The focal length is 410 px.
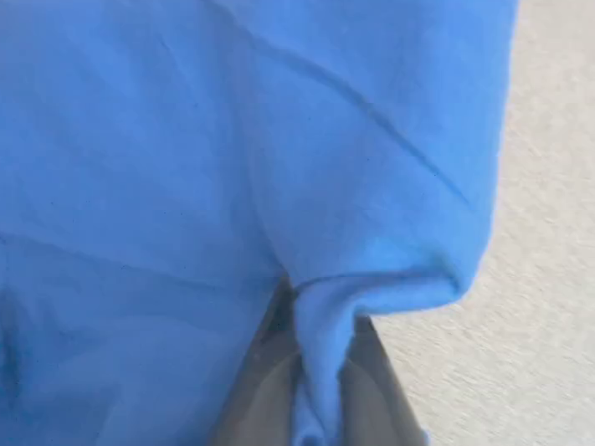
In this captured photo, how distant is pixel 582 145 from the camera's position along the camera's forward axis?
0.25 meters

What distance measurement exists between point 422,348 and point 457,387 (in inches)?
1.17

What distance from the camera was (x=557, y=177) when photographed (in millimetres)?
239

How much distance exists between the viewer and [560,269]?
233 millimetres

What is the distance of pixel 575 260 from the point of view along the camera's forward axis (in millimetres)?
238

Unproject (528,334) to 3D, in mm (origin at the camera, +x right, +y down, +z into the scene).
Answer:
(127, 61, 221)

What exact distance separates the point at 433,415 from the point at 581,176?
0.556 ft

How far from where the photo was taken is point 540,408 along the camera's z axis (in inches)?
8.67

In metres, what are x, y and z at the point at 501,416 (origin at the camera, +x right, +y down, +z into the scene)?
(0.108, 0.102, 0.211)

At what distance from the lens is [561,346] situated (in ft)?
0.75

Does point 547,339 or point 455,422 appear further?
point 547,339

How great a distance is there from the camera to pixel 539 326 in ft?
0.73

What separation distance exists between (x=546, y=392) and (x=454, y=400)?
6.5 cm

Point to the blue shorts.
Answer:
(142, 151)

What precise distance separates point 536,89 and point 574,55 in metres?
0.05

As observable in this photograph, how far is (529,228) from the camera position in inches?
8.94

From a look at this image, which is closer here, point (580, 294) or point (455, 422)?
point (455, 422)
